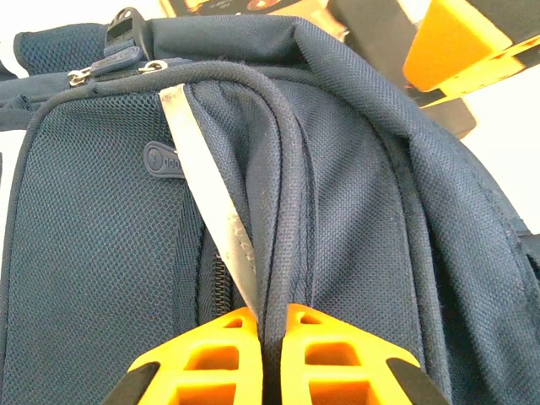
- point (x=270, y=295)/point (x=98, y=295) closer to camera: Point (x=270, y=295)
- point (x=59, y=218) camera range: 13cm
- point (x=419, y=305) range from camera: 10cm
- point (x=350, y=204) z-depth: 10cm
